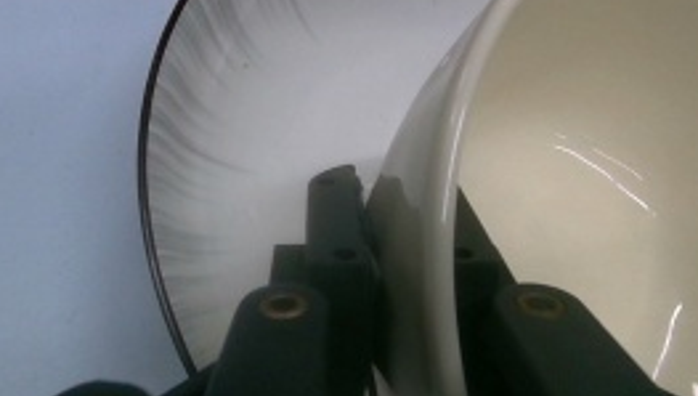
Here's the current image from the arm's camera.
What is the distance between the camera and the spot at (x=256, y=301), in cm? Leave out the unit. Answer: 7.2
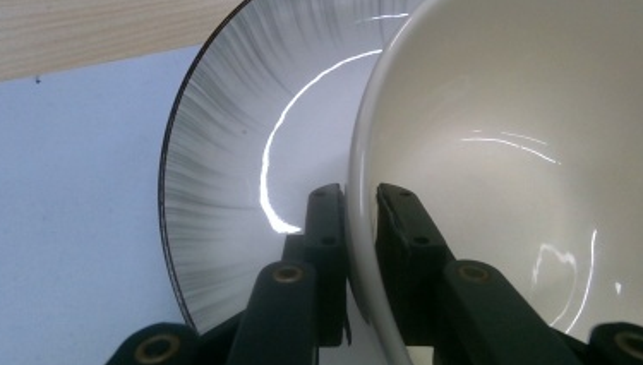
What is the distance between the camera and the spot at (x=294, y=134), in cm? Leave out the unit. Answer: 13.2
